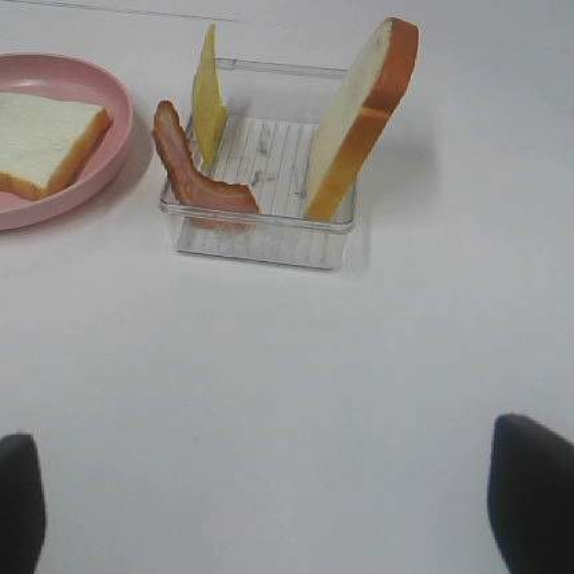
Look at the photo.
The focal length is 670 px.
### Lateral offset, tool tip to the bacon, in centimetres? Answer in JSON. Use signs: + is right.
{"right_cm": -3}

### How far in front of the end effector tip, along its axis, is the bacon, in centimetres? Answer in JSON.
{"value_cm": 36}

